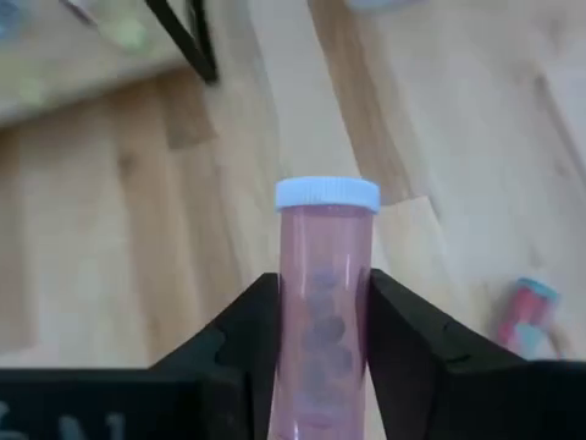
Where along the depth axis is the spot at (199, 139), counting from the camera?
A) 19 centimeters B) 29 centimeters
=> B
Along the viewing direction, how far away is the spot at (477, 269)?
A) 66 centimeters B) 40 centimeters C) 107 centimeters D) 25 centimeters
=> D
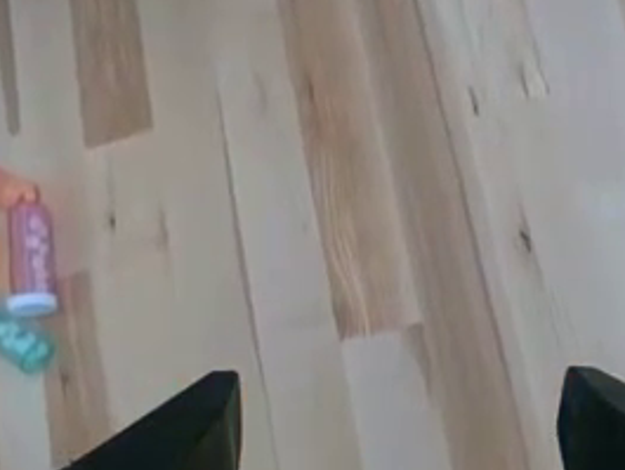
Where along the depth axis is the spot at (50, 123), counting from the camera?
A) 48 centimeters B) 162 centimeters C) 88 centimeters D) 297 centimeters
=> A
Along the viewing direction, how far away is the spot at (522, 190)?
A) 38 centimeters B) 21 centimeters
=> A
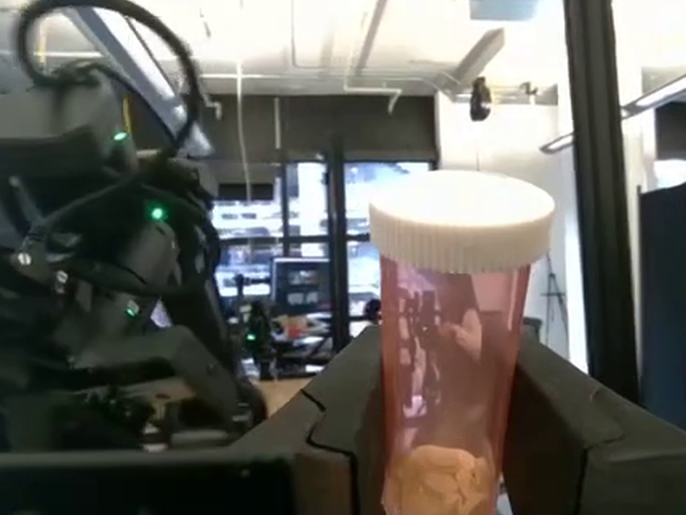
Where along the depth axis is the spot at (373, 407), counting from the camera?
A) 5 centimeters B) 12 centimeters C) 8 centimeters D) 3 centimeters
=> C
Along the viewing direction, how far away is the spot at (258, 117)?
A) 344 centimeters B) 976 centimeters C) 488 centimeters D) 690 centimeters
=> C
